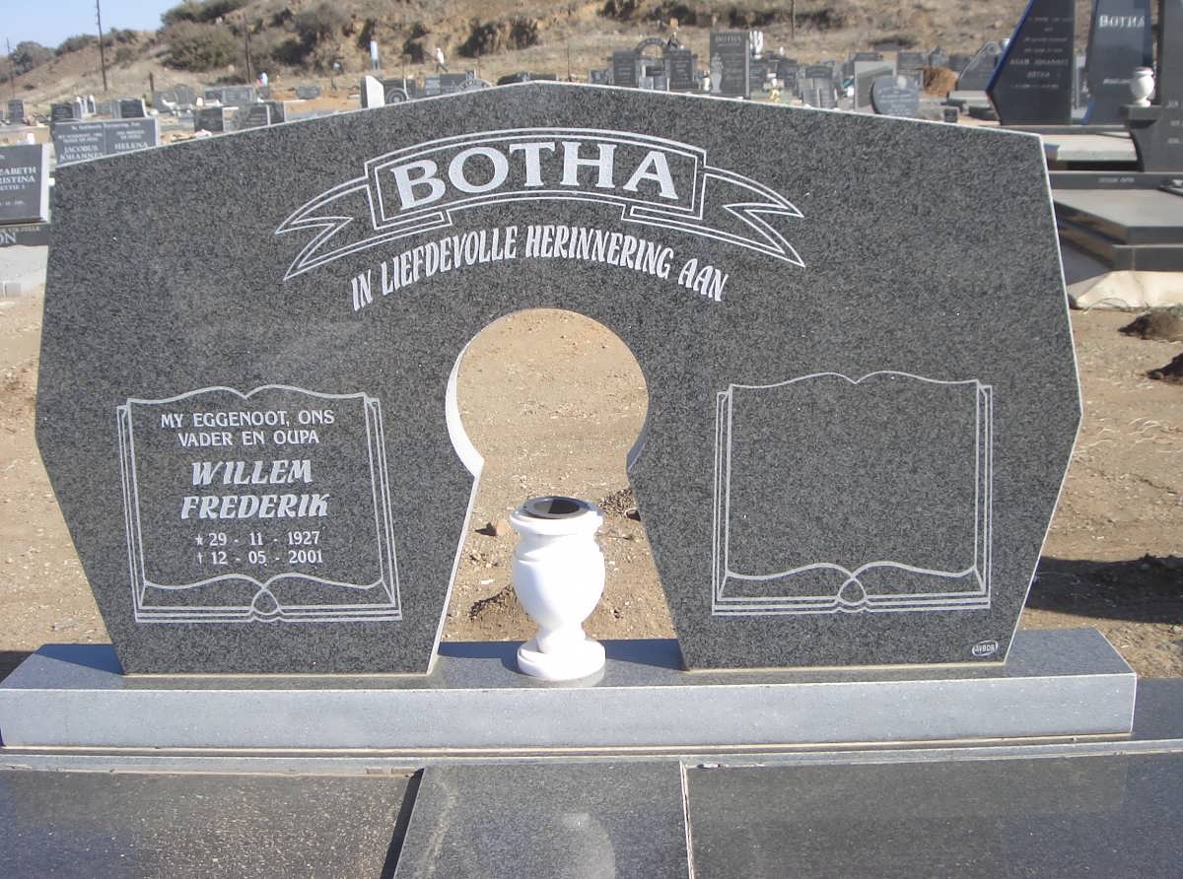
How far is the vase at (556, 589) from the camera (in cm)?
203.0
